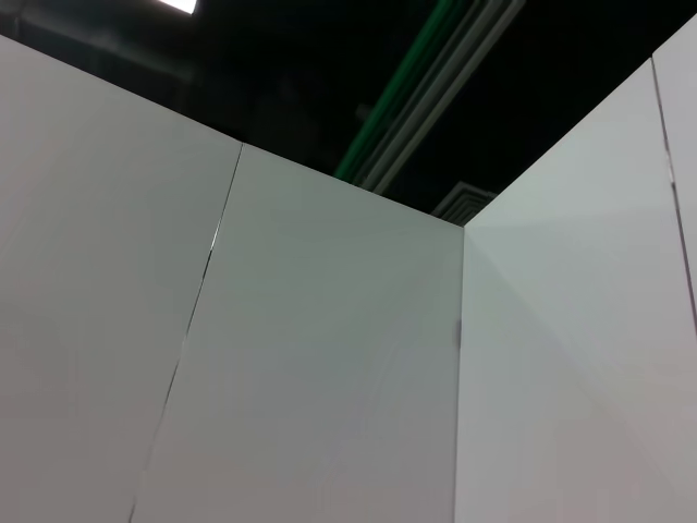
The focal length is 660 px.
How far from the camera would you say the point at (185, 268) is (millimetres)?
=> 803
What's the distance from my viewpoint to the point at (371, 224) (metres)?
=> 0.966
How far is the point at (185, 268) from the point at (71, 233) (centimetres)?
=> 13.2
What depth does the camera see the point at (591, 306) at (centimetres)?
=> 69.3
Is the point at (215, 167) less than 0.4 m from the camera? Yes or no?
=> No.
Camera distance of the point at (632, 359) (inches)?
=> 24.1
